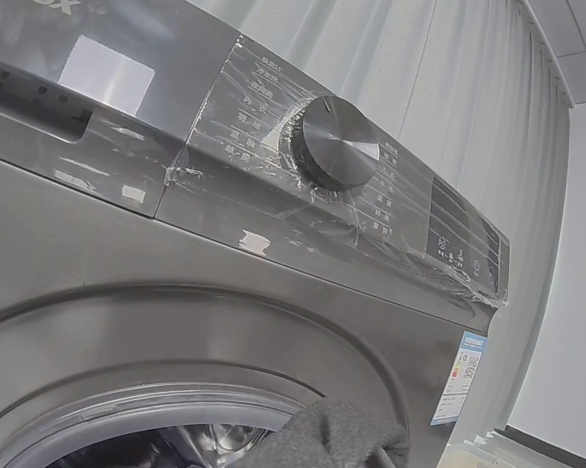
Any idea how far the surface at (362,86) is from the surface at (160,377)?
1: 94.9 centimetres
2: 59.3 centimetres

1

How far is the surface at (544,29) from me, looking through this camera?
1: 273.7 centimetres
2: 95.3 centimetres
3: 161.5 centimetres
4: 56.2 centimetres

3

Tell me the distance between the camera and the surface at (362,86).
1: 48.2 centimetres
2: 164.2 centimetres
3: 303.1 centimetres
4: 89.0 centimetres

4

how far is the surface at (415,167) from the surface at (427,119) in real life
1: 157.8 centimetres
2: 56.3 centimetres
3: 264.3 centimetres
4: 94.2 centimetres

4

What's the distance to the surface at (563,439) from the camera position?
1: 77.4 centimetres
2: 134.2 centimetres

2

